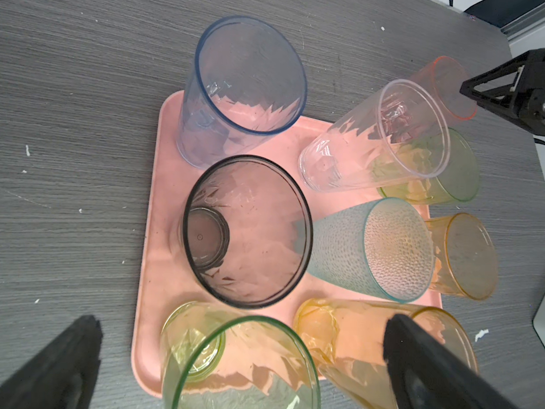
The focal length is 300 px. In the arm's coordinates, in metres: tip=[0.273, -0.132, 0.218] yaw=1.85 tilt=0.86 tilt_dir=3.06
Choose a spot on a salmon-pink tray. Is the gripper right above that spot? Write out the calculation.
Salmon-pink tray: pixel (169, 287)
Spot straight below the gripper: (154, 292)
Gap right in the picture ~ 0.013 m
Gap up in the picture ~ 0.004 m
Picture right, in the arm's axes = (cos(yaw), sin(yaw)) = (cos(1.85), sin(1.85)) = (-0.276, 0.961)
Picture up, in the arm's axes = (-sin(yaw), cos(yaw)) = (-0.961, -0.276)
Move = gap right * picture right + gap up * picture up = 0.013 * (-0.276, 0.961) + 0.004 * (-0.961, -0.276) = (-0.007, 0.011) m
Target = tip + move = (0.273, -0.132) + (-0.007, 0.011) = (0.266, -0.121) m
Length of the move = sqrt((-0.007)**2 + 0.011**2) = 0.013 m
Lined up (within 0.02 m)? 0.013 < 0.02, so yes
